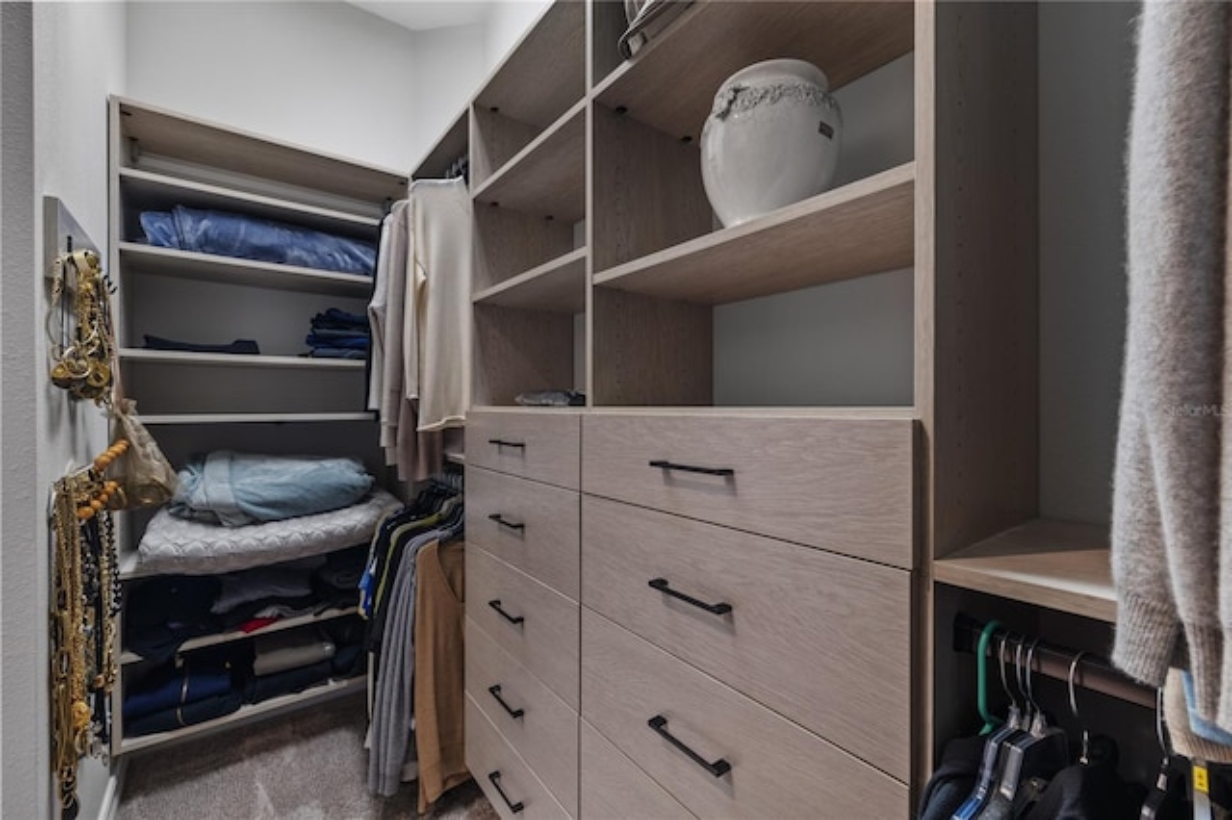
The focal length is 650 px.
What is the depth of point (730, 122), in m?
1.22
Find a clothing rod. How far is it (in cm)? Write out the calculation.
Position in the image: (1053, 663)
Edge pixels: (953, 628), (1154, 697)
Size in the image = √((1154 - 953)² + (697 - 628)²) = 213 px
Actual size ≈ 26.3 cm
Distance = focal length · actual size / size in the image = 650 · 26.3 / 213 = 80.3 cm
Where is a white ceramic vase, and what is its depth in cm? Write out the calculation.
Position in the image: (769, 139)
Edge pixels: (722, 222), (811, 64)
Size in the image = √((811 - 722)² + (222 - 64)²) = 181 px
Actual size ≈ 33.0 cm
Distance = focal length · actual size / size in the image = 650 · 33.0 / 181 = 118.5 cm
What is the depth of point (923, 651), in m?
0.87
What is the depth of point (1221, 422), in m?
0.57
